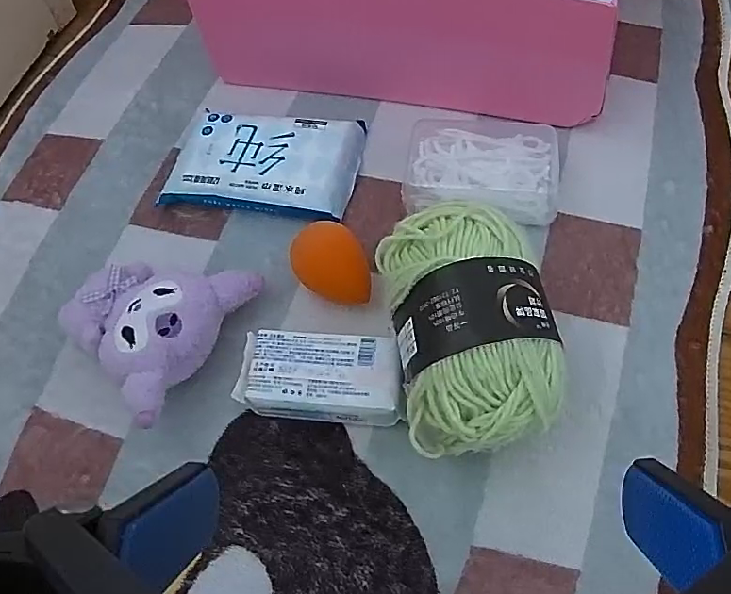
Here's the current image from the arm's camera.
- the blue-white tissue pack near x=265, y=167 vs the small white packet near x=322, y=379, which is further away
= blue-white tissue pack
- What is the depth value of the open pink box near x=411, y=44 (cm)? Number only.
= 41.8
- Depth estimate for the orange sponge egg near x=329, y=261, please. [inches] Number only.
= 14.7
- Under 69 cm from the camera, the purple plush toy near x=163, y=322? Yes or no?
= Yes.
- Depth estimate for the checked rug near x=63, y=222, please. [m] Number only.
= 0.458
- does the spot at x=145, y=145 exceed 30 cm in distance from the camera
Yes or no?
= Yes.
